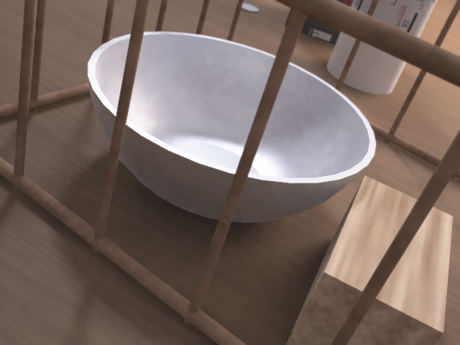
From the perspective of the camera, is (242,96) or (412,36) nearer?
(412,36)

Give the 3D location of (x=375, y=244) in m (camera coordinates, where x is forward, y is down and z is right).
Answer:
(0.191, 0.026, 0.053)

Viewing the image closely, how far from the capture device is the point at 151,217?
22.8 centimetres

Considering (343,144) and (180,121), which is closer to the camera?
(343,144)

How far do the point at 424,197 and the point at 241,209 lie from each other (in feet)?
0.291

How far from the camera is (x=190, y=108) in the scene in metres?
0.291

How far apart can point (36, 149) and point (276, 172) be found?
0.394 feet

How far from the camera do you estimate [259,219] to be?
0.702 feet

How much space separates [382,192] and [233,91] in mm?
112

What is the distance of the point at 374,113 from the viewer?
39.8 centimetres

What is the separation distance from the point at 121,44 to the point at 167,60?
35 mm

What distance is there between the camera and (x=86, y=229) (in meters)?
0.202

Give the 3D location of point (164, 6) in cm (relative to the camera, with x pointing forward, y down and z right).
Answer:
(31.5, -10.0, -3.9)

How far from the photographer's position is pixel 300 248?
0.785 ft

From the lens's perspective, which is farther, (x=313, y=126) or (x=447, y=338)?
(x=313, y=126)

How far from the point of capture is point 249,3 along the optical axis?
55.0 centimetres

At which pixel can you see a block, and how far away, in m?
(356, 259), 0.180 m

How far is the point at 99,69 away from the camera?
23.2cm
